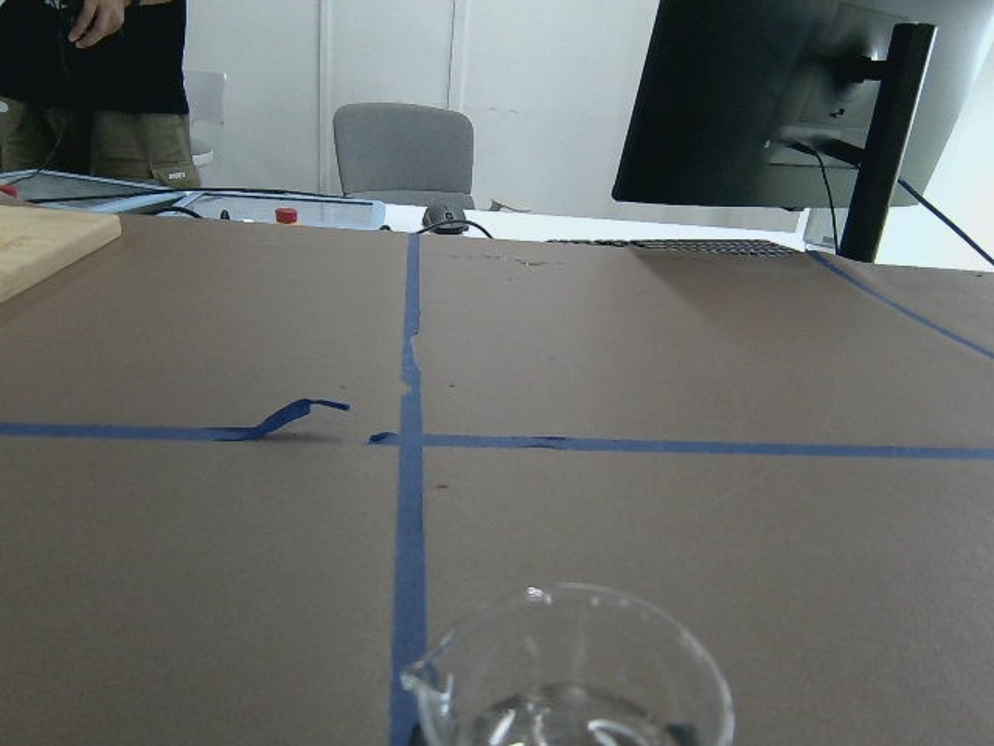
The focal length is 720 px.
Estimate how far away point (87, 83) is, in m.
1.440
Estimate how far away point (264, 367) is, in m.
0.372
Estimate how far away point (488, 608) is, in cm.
22.0
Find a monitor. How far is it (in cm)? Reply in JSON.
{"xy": [777, 95], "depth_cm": 75.9}
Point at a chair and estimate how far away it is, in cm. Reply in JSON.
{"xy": [403, 157], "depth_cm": 213.5}
